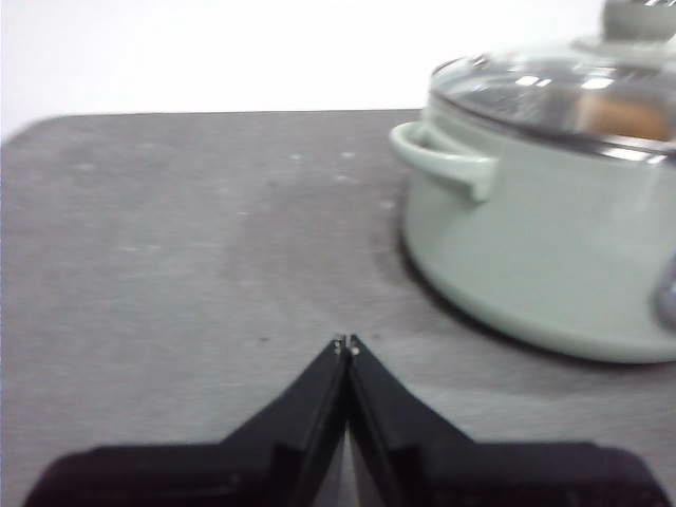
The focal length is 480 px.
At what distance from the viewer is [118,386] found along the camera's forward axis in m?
0.269

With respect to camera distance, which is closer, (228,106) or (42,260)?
(42,260)

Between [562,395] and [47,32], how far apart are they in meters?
0.745

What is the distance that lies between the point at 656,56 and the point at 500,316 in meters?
0.175

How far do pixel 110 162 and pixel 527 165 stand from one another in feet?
1.550

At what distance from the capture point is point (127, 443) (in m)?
0.238

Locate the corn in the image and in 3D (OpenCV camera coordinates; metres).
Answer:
(625, 118), at (0.188, -0.091, 0.323)

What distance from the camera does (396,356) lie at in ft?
0.962

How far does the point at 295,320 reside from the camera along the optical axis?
1.047 ft

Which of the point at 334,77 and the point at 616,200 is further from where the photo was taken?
the point at 334,77

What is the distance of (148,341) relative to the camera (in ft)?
0.979

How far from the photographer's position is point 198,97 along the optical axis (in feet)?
2.367

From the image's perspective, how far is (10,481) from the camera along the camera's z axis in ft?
0.720

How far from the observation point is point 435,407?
262 mm

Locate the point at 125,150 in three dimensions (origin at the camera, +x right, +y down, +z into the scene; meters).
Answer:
(-0.263, -0.124, 0.575)

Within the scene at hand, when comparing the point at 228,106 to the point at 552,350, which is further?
the point at 228,106

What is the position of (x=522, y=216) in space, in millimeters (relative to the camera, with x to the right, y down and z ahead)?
(92, -20, 250)

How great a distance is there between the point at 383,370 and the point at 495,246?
18.0 cm

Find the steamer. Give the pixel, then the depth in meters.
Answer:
[539, 232], 0.248 meters
